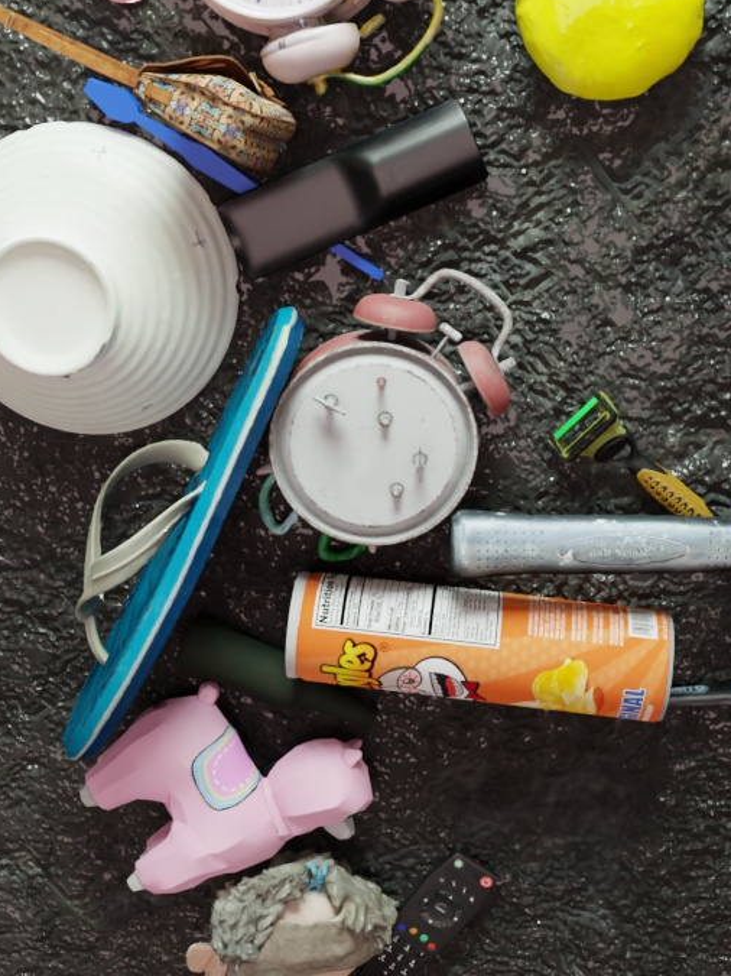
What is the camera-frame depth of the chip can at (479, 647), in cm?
75.4
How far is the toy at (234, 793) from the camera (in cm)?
79.8
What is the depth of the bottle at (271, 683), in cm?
79.3
